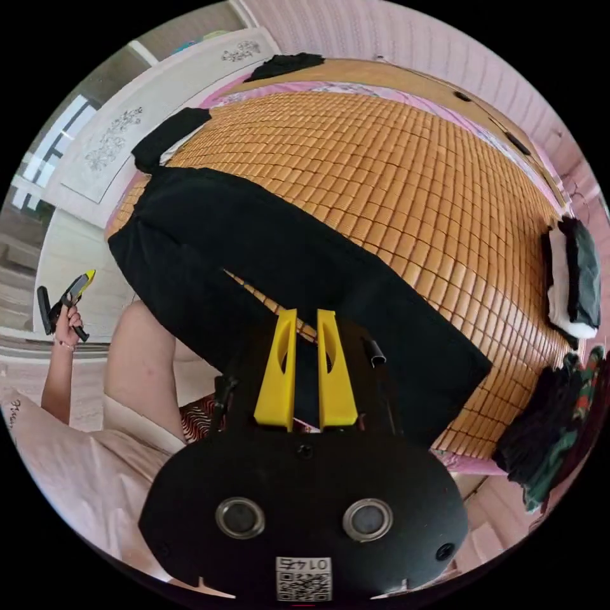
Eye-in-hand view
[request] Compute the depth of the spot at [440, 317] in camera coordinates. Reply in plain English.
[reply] The camera sees the spot at [440, 317] at a depth of 17.3 centimetres.
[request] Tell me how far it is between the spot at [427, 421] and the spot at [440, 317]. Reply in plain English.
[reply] A string stretched from the spot at [427, 421] to the spot at [440, 317] would measure 12.5 centimetres.
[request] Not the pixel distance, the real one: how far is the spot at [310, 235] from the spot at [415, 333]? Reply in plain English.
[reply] In the real scene, the spot at [310, 235] and the spot at [415, 333] are separated by 17.1 centimetres, point to point.
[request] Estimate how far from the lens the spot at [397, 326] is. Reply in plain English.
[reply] In camera coordinates, the spot at [397, 326] has a depth of 18.2 centimetres.
